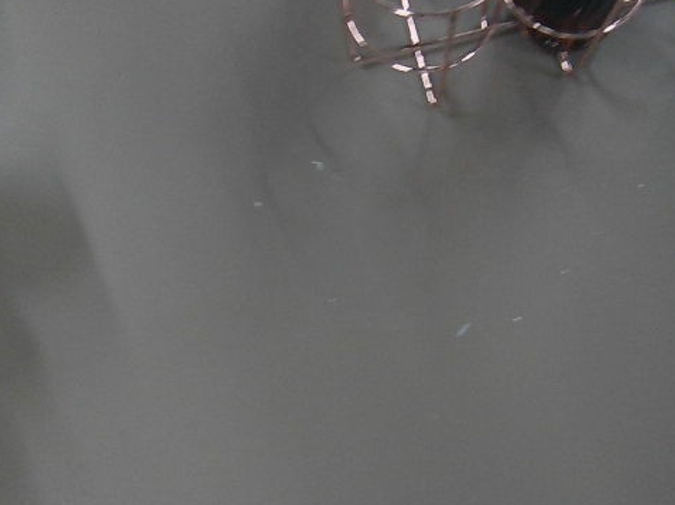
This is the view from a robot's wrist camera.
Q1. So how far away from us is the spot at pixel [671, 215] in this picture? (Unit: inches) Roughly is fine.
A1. 16 in

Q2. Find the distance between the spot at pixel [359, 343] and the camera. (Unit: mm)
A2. 404 mm

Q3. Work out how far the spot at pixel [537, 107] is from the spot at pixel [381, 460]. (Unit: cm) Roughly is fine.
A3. 24 cm

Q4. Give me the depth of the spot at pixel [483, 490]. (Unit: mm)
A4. 384 mm

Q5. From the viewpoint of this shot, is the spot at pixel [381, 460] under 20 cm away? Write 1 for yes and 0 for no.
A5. 0

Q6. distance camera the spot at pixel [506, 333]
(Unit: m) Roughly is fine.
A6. 0.40 m

